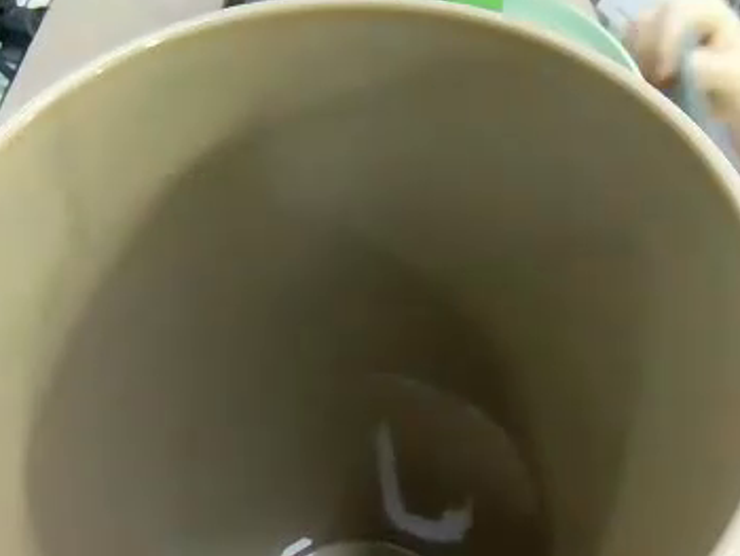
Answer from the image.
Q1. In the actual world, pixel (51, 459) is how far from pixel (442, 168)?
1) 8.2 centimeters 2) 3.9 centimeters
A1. 1) 8.2 centimeters

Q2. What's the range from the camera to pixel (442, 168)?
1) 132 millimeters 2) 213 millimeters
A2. 1) 132 millimeters

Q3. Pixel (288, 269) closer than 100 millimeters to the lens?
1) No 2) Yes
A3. 1) No

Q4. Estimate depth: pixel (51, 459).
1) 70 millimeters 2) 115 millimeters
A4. 2) 115 millimeters

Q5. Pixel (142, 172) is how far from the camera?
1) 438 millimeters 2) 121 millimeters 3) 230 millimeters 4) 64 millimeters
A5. 2) 121 millimeters

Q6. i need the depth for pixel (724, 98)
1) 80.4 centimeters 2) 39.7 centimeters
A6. 2) 39.7 centimeters

